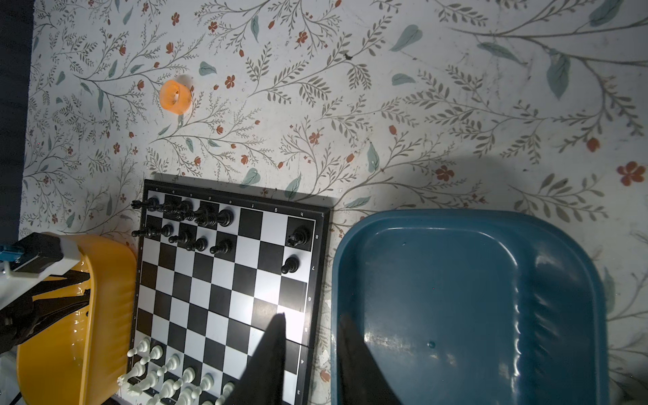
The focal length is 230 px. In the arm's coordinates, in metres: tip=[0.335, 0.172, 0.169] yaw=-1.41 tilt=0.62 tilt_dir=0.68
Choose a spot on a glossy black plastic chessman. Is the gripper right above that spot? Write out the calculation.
Glossy black plastic chessman: pixel (149, 231)
Going straight down, the gripper lands at: (357, 260)
Error right in the picture ≈ -0.286 m
Error up in the picture ≈ 0.021 m
Picture right, in the arm's axes = (cos(yaw), sin(yaw)) = (cos(-1.41), sin(-1.41)) = (0.160, -0.987)
Picture up, in the arm's axes = (-sin(yaw), cos(yaw)) = (0.987, 0.160)
Move = error right × picture right + error up × picture up = -0.286 × (0.160, -0.987) + 0.021 × (0.987, 0.160) = (-0.025, 0.286) m
Goal = tip + move = (0.335, 0.172) + (-0.025, 0.286) = (0.310, 0.458) m
Length of the move = √((-0.025)² + 0.286²) = 0.287 m
Lined up (within 0.02 m)? 0.287 ≥ 0.02, so no
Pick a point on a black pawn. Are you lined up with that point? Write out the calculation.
Black pawn: pixel (291, 265)
Going straight down, the gripper lands at: (357, 260)
Error right in the picture ≈ -0.069 m
Error up in the picture ≈ -0.008 m
Picture right, in the arm's axes = (cos(yaw), sin(yaw)) = (cos(-1.41), sin(-1.41)) = (0.160, -0.987)
Picture up, in the arm's axes = (-sin(yaw), cos(yaw)) = (0.987, 0.160)
Move = error right × picture right + error up × picture up = -0.069 × (0.160, -0.987) + (-0.008) × (0.987, 0.160) = (-0.019, 0.067) m
Goal = tip + move = (0.335, 0.172) + (-0.019, 0.067) = (0.316, 0.239) m
Length of the move = √((-0.019)² + 0.067²) = 0.070 m
Lined up (within 0.02 m)? 0.070 ≥ 0.02, so no
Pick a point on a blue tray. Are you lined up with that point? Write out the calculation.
Blue tray: pixel (469, 294)
Going straight down, the gripper lands at: (357, 260)
Error right in the picture ≈ 0.098 m
Error up in the picture ≈ -0.027 m
Picture right, in the arm's axes = (cos(yaw), sin(yaw)) = (cos(-1.41), sin(-1.41)) = (0.160, -0.987)
Picture up, in the arm's axes = (-sin(yaw), cos(yaw)) = (0.987, 0.160)
Move = error right × picture right + error up × picture up = 0.098 × (0.160, -0.987) + (-0.027) × (0.987, 0.160) = (-0.011, -0.101) m
Goal = tip + move = (0.335, 0.172) + (-0.011, -0.101) = (0.324, 0.071) m
Length of the move = √((-0.011)² + (-0.101)²) = 0.102 m
Lined up (within 0.02 m)? 0.102 ≥ 0.02, so no
